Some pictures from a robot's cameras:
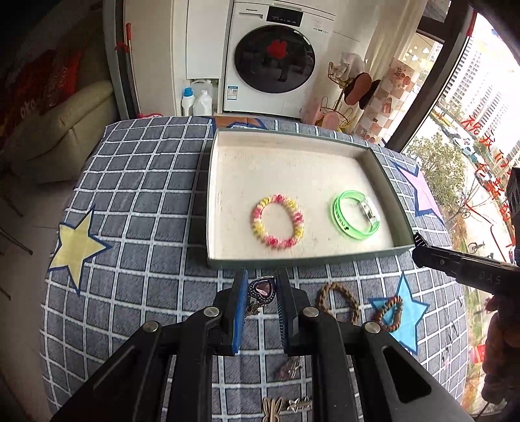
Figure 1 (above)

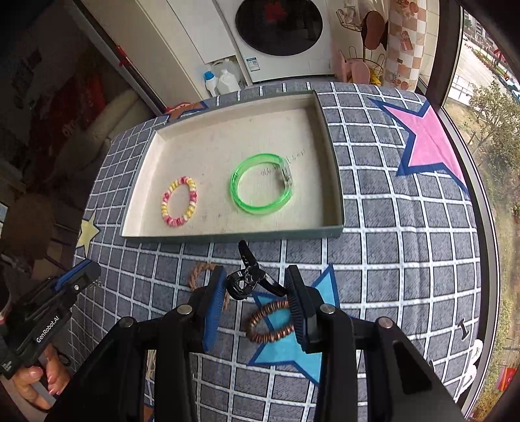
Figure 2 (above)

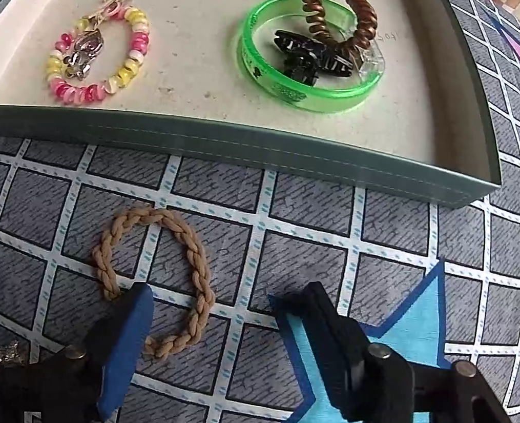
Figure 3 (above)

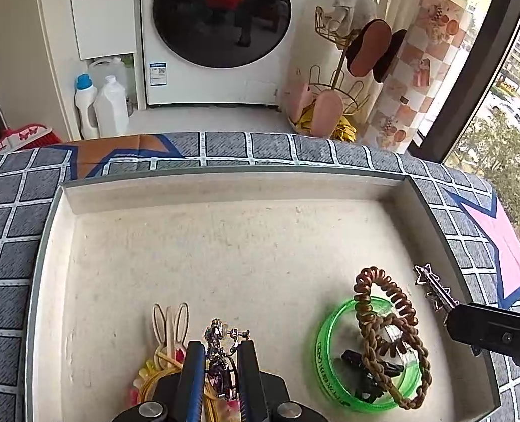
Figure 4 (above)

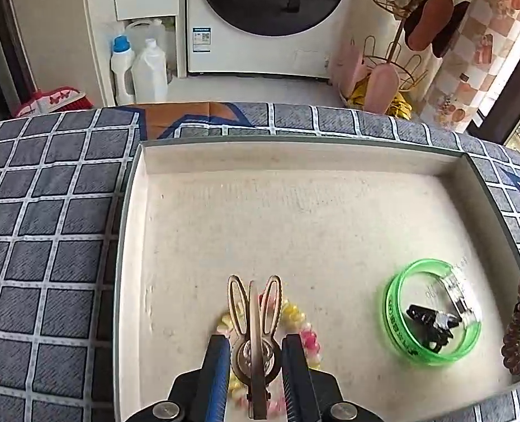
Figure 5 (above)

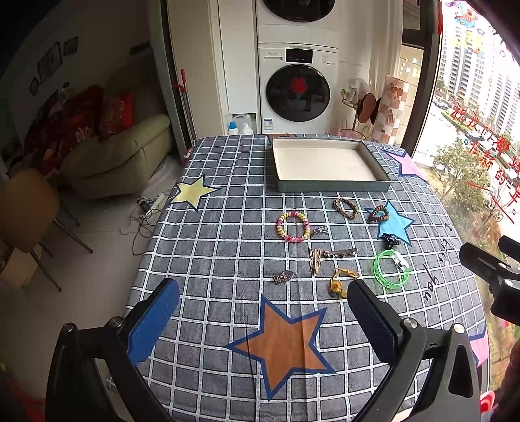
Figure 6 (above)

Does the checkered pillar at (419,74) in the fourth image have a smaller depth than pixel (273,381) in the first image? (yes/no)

no

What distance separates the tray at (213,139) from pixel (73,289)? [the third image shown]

approximately 0.088 m

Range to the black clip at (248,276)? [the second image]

approximately 0.125 m

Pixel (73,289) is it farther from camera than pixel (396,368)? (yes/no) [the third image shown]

yes

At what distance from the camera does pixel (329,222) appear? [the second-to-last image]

approximately 0.257 m

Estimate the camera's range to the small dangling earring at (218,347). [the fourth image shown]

approximately 0.116 m

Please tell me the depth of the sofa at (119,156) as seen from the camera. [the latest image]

approximately 0.925 m

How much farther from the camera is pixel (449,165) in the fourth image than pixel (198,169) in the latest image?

0.575 m

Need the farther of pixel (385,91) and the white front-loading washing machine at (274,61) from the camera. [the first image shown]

the white front-loading washing machine at (274,61)

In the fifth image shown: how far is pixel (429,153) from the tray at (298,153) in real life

approximately 0.124 m

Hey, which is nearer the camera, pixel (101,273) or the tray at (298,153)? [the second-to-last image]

pixel (101,273)

